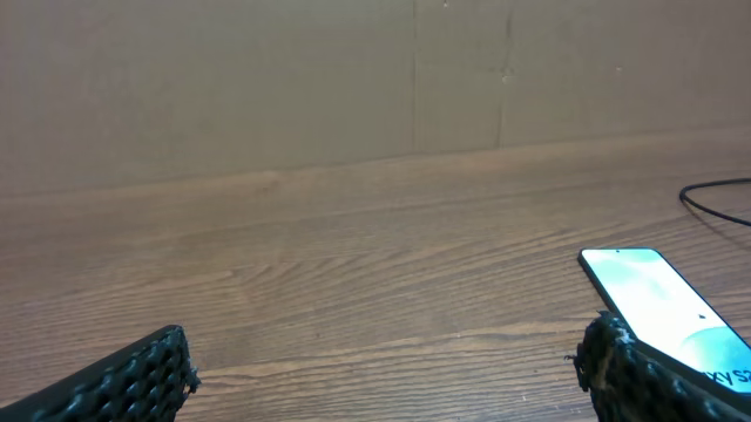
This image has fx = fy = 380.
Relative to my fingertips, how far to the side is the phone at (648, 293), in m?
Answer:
I'd say 0.232 m to the right.
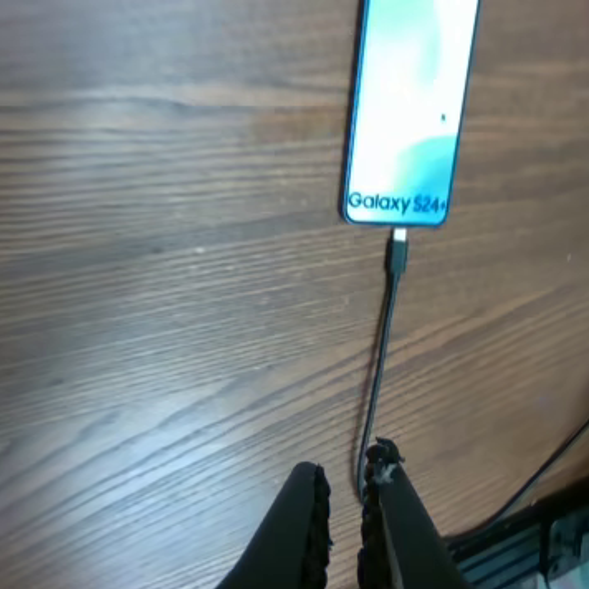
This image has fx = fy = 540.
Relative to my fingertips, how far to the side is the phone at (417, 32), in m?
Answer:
I'd say 0.050 m to the right.
